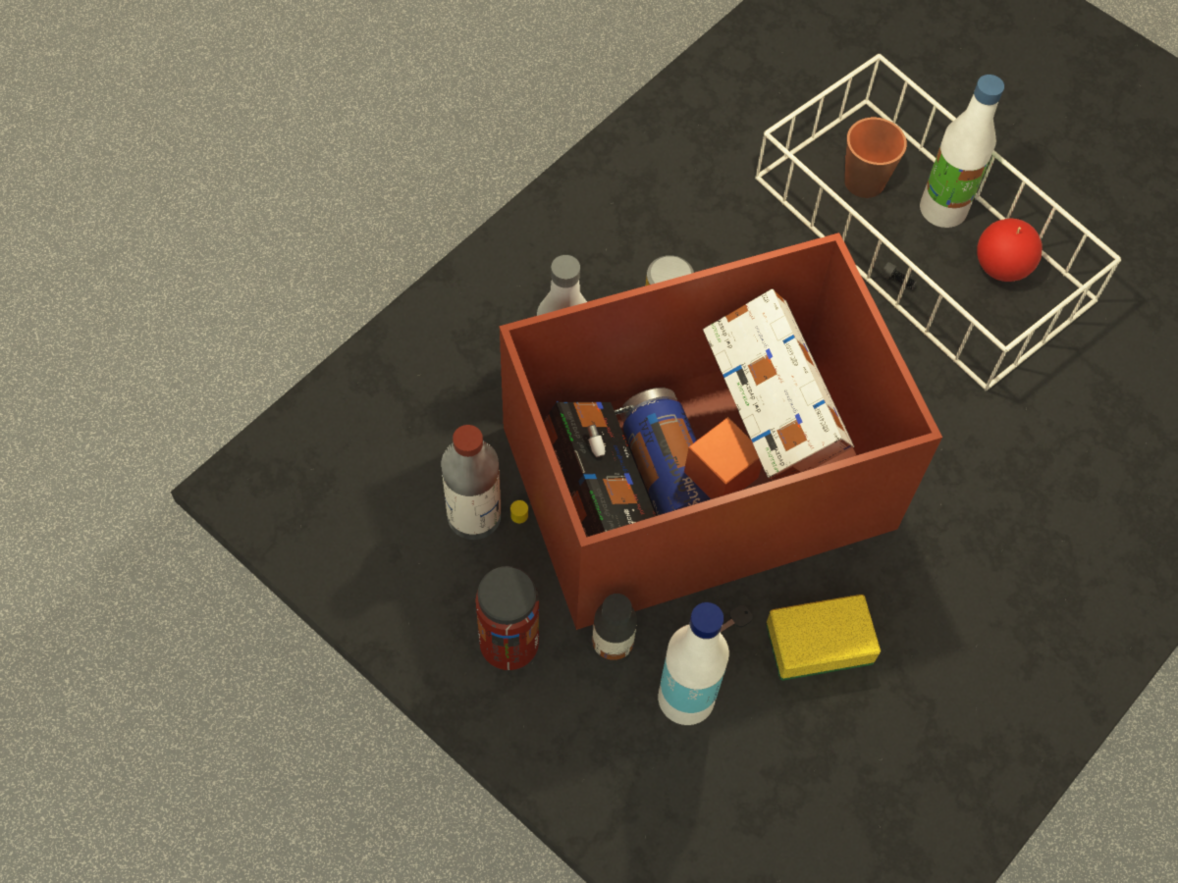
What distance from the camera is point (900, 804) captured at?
160.6cm

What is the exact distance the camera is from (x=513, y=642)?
1582 millimetres

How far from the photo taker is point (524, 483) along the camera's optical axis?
175.5cm

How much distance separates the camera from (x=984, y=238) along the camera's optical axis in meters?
1.878

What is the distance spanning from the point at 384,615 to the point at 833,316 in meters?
0.593

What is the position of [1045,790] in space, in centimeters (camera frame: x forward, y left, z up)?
(161.7, -47.3, -36.1)

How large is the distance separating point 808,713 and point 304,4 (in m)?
2.170

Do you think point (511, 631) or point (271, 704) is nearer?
point (511, 631)

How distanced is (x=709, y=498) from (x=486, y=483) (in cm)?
24.5

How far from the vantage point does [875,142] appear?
6.399 feet

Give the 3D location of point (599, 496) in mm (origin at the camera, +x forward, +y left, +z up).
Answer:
(1647, -11, -58)

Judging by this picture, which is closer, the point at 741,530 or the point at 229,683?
the point at 741,530

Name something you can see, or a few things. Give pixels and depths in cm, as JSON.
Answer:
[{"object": "sponge", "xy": [822, 637], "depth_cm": 164.8}]

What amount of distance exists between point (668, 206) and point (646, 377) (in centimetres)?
27.3

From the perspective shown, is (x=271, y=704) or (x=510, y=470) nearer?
(x=510, y=470)

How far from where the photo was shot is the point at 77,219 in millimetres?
2990

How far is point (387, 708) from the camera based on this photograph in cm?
255.7

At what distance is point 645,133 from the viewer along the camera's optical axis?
78.81 inches
